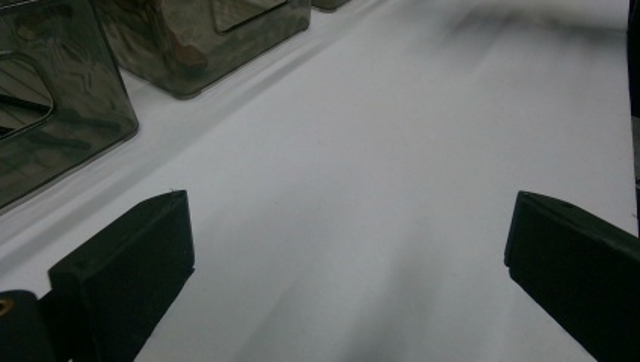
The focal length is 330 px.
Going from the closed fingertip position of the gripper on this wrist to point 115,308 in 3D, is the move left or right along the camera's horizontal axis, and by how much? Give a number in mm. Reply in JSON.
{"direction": "left", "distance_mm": 49}

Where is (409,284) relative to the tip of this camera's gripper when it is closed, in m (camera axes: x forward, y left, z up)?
(0.027, -0.028, -0.038)

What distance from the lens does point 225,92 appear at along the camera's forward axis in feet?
0.731

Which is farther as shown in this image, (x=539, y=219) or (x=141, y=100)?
(x=141, y=100)

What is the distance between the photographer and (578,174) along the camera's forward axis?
19.2cm

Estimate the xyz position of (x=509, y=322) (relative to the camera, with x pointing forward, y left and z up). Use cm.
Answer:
(13.1, -7.7, -5.7)

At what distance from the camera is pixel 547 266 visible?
0.242 ft

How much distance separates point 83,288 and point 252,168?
126 millimetres

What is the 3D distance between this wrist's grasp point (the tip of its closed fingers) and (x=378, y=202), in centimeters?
5.9

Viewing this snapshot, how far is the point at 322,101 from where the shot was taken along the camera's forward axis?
0.223m

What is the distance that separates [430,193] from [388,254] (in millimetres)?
46

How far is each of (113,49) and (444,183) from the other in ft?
0.756

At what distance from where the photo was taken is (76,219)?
0.492 feet

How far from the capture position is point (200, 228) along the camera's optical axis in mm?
151

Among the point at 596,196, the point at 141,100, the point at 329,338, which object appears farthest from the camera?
the point at 141,100

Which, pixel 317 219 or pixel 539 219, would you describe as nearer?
pixel 539 219

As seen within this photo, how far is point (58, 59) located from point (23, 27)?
0.052 ft

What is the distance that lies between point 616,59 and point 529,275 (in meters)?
0.339

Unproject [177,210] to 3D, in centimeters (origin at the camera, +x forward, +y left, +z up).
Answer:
(7.5, 3.3, -0.7)

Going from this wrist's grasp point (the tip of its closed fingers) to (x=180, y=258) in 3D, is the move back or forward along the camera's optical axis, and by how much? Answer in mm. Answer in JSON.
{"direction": "back", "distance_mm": 33}

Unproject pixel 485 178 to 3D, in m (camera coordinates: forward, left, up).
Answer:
(0.184, -0.094, 0.001)

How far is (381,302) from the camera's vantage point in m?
0.133

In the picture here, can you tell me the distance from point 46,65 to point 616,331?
20.2 cm

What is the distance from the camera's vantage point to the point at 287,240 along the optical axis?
5.90 inches

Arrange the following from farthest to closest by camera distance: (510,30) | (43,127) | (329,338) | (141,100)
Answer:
(510,30) > (141,100) > (43,127) > (329,338)

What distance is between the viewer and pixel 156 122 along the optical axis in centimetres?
19.8

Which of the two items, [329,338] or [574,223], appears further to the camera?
[329,338]
